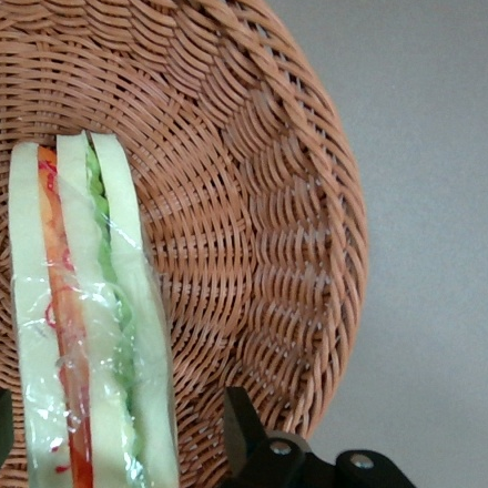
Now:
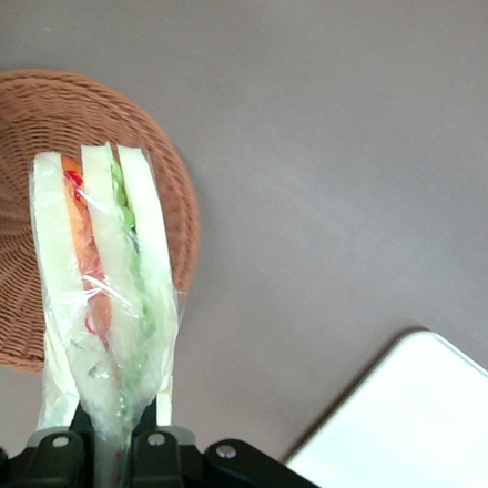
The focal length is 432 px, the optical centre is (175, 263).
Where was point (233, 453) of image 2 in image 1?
on the gripper
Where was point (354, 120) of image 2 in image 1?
out of view
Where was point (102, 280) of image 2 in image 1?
moved
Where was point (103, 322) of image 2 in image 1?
moved
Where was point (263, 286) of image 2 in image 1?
[446, 359]
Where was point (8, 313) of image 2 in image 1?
out of view
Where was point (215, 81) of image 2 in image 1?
out of view
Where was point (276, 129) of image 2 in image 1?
out of view
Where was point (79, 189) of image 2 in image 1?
moved
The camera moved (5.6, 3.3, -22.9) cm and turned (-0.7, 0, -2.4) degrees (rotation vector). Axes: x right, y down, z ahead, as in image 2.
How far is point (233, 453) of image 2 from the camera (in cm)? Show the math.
Match in image 1: it moves with the camera, so can't triangulate
Depth: about 10.7 cm
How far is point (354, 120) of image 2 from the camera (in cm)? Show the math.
Match in image 1: out of view, so can't triangulate
Depth: about 43.3 cm
